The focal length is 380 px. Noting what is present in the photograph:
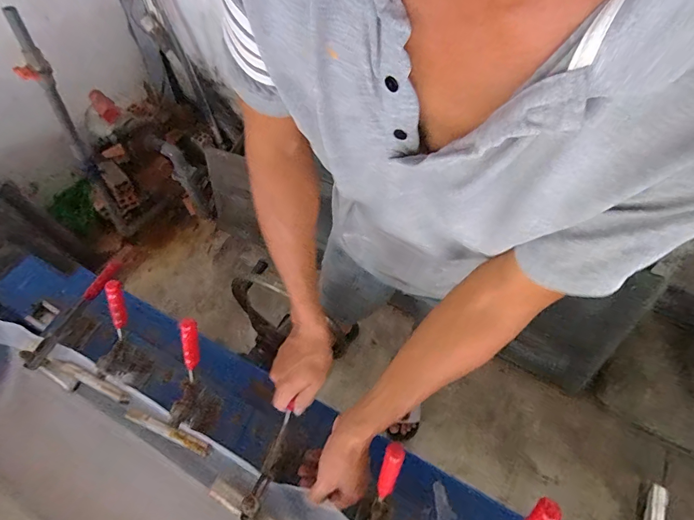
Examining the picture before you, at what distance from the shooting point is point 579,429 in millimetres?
1142

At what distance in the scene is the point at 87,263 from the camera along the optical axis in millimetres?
1509

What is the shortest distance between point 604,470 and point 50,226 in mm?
2037

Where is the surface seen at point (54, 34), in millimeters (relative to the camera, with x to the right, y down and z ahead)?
(-884, -682, 1149)

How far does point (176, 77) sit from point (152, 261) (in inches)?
31.19

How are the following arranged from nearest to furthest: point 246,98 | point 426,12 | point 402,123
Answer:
point 426,12 < point 402,123 < point 246,98

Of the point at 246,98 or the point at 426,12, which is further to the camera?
the point at 246,98

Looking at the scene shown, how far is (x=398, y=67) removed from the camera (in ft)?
0.770

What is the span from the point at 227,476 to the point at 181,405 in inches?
4.62

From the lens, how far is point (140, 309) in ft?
2.024

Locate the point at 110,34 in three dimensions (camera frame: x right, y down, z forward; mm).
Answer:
(-848, -807, 1365)

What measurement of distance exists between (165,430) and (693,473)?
4.542ft

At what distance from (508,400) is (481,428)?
124 millimetres

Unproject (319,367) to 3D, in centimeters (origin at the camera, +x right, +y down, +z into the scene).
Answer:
(-3.6, 13.8, 49.0)

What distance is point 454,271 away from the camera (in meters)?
0.596

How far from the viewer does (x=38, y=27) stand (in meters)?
1.081

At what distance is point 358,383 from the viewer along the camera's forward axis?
1276mm

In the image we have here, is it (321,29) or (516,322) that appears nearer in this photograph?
(321,29)

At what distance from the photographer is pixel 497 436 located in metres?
1.134

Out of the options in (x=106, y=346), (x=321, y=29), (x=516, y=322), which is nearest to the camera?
(x=321, y=29)

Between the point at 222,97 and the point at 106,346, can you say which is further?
the point at 222,97

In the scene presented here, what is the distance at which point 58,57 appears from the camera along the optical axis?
3.833ft

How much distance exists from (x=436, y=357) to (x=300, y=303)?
179 millimetres
